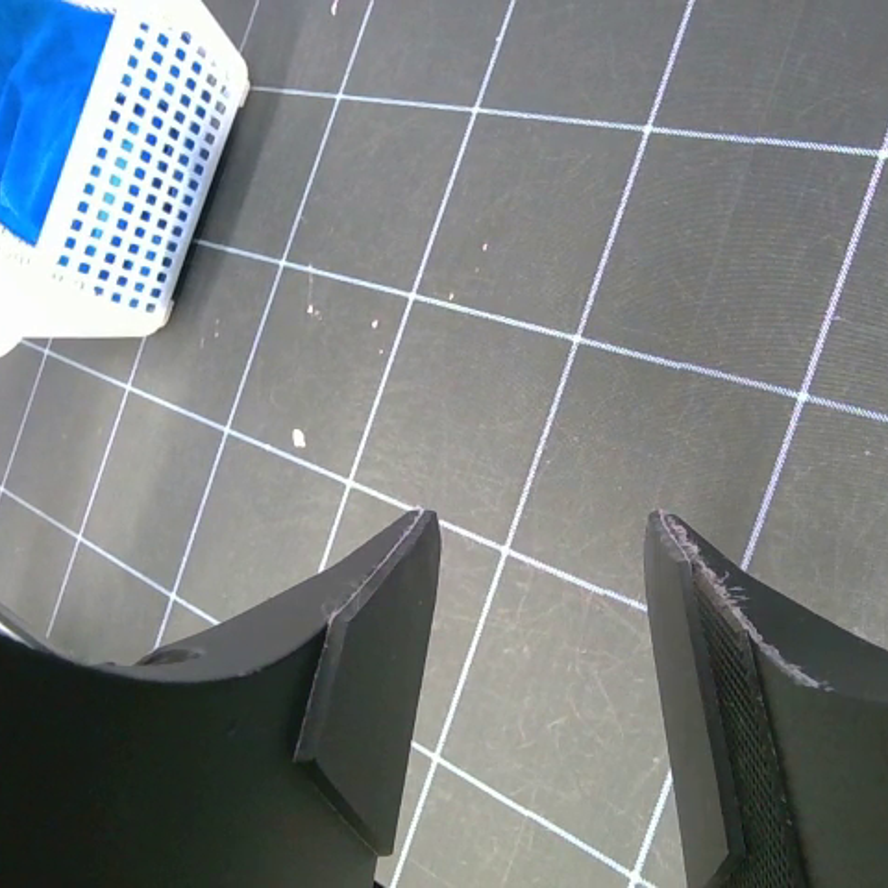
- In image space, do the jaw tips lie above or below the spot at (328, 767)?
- The jaw tips appear above the spot at (328, 767) in the shot.
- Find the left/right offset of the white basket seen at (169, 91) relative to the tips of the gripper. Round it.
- Around 0.22 m left.
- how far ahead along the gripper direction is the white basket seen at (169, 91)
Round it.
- It's 0.34 m.
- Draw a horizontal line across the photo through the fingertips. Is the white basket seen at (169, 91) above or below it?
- In the photo, the white basket seen at (169, 91) is above the fingertips.
